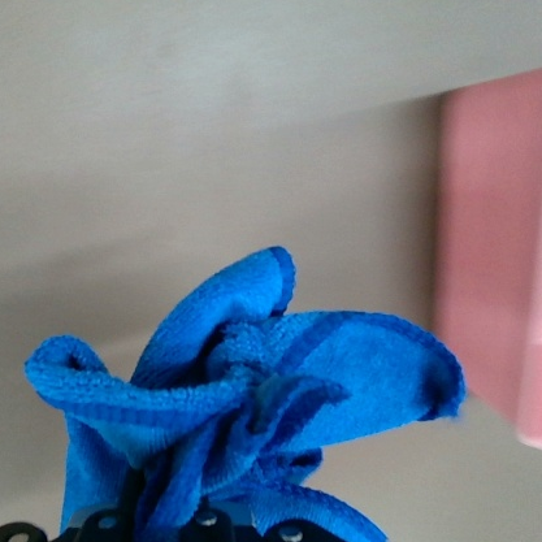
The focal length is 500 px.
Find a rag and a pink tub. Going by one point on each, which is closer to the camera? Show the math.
Rag: pixel (238, 398), depth ~ 11.7 cm
Pink tub: pixel (530, 255), depth ~ 30.1 cm
Depths: 11.7 < 30.1
Answer: rag
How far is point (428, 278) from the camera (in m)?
0.390
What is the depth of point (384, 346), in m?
0.146
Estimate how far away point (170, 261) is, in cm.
33.6
